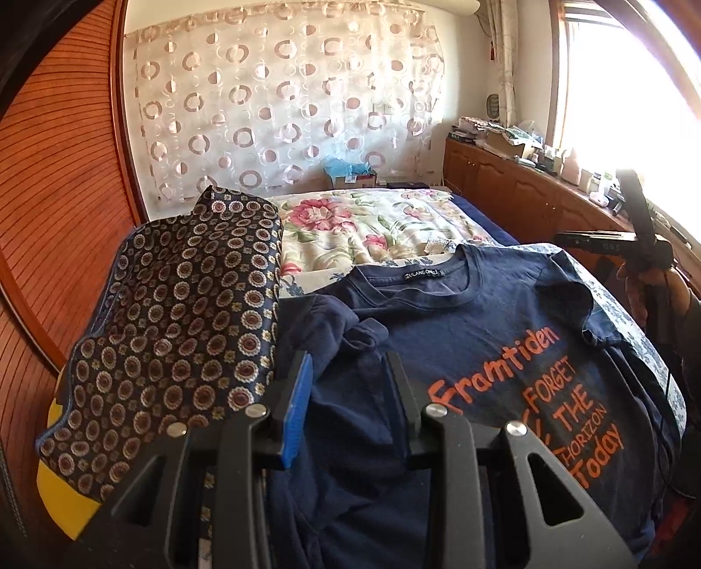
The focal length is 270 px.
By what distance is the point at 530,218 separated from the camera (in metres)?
1.33

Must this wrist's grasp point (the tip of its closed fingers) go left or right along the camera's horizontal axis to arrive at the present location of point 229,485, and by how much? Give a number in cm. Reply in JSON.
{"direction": "left", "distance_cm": 2.8}

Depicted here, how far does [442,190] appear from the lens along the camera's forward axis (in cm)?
204.5

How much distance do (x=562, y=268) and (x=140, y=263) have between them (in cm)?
61.0

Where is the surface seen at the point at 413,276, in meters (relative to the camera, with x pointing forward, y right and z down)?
(0.325, 0.080, -0.017)

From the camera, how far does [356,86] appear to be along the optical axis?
1.49m

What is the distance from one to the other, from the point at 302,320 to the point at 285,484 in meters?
0.14

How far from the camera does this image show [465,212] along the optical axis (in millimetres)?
1203

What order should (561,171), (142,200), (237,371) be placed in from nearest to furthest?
(237,371)
(142,200)
(561,171)

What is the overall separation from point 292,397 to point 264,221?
0.21 metres

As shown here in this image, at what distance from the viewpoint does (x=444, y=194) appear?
4.504ft

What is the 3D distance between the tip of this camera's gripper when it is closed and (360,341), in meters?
0.11

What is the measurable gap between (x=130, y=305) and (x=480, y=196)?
2070mm

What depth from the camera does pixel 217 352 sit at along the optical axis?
0.15 m

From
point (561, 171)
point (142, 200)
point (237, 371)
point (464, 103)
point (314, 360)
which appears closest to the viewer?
point (237, 371)

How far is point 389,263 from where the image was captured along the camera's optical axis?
357 millimetres

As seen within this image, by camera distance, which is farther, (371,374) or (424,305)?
(424,305)

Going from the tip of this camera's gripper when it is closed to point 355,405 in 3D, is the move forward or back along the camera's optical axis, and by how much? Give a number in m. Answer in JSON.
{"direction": "forward", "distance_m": 0.069}

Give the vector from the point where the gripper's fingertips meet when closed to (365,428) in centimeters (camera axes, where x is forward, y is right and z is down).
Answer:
(4.8, 1.2, 6.6)

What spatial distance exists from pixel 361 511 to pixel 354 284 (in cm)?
22.3

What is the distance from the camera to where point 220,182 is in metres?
1.68

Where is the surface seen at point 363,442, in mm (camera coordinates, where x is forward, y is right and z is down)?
(172, 10, 110)

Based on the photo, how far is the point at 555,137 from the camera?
4.064 ft

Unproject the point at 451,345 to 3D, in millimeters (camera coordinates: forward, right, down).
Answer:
(252, 102, 55)

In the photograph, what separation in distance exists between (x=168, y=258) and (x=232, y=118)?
5.756 feet

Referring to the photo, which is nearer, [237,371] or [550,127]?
[237,371]
